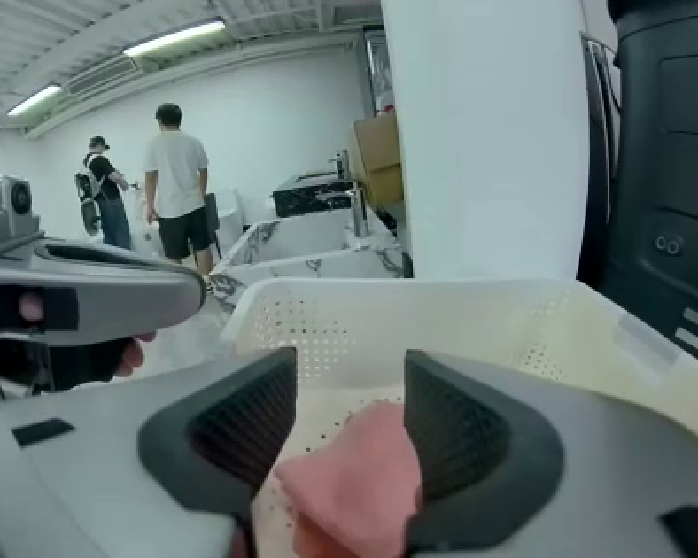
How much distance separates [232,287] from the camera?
608 millimetres

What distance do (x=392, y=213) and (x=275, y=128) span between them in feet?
8.911

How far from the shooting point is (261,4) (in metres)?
1.879

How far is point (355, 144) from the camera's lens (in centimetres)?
131.1

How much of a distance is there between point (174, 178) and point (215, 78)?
2.332 meters

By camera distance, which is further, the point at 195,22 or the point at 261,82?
the point at 261,82

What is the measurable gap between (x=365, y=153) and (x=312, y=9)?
269.6cm

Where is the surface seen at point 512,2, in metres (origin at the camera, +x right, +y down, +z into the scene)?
(0.210, -0.329, 0.188)

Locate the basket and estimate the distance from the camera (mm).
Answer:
(491, 309), 280 mm

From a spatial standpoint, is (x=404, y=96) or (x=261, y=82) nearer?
(x=404, y=96)

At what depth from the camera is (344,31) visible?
8.403 feet

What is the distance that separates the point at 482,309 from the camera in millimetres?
279

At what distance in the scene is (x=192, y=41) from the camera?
2.328 metres

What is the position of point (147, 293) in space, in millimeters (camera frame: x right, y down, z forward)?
(-89, 10, 105)

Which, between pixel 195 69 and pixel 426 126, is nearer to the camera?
pixel 426 126

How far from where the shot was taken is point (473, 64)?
230mm

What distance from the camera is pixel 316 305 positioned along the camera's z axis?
26.0cm

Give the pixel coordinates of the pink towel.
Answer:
(353,486)

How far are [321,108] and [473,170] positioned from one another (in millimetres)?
3667
